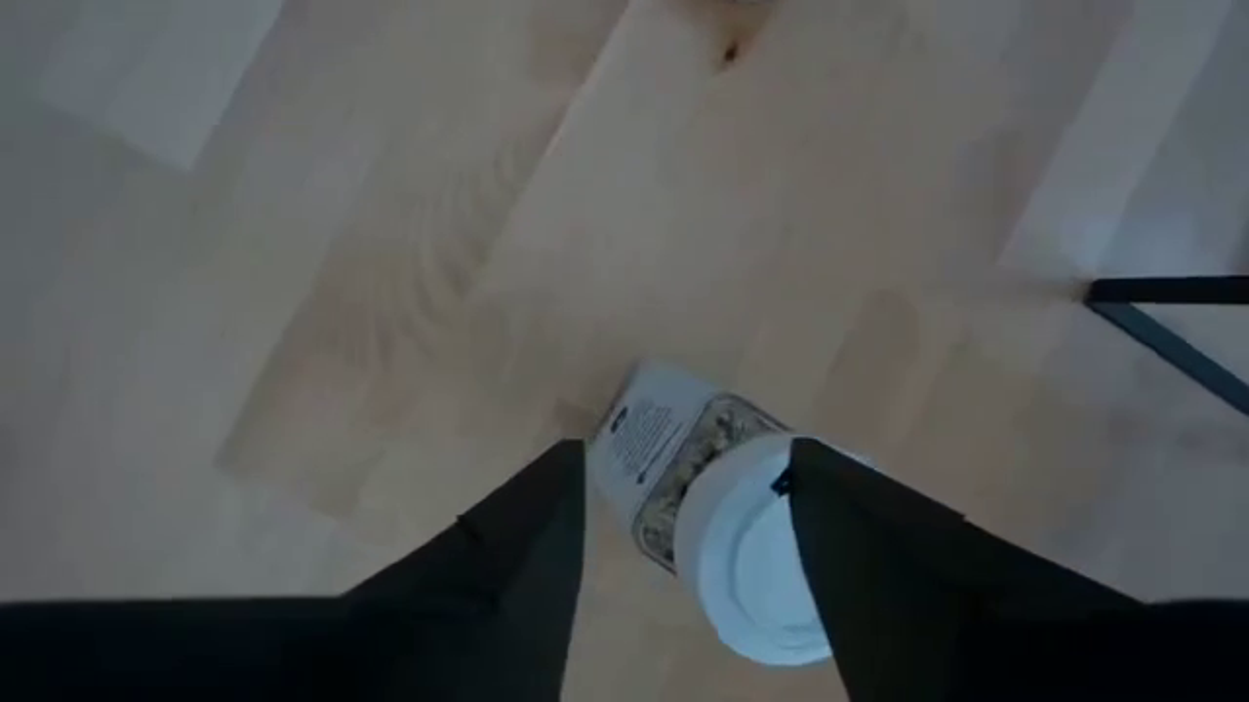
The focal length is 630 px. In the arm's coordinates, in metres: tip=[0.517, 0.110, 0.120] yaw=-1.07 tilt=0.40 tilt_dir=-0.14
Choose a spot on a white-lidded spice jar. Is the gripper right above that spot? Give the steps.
White-lidded spice jar: at (726, 525)
Going straight down, the gripper lands at: (581, 392)
Offset right in the picture ≈ 0.007 m
Offset up in the picture ≈ -0.013 m
Picture right, in the arm's axes = (cos(yaw), sin(yaw)) = (cos(-1.07), sin(-1.07)) = (0.480, -0.877)
Picture up, in the arm's axes = (-sin(yaw), cos(yaw)) = (0.877, 0.480)
Move = offset right × picture right + offset up × picture up = 0.007 × (0.480, -0.877) + (-0.013) × (0.877, 0.480) = (-0.008, -0.012) m
Target = tip + move = (0.517, 0.110) + (-0.008, -0.012) = (0.509, 0.098) m
Distance to move = √((-0.008)² + (-0.012)²) = 0.014 m
Lined up (within 0.02 m)? 0.014 < 0.02, so yes
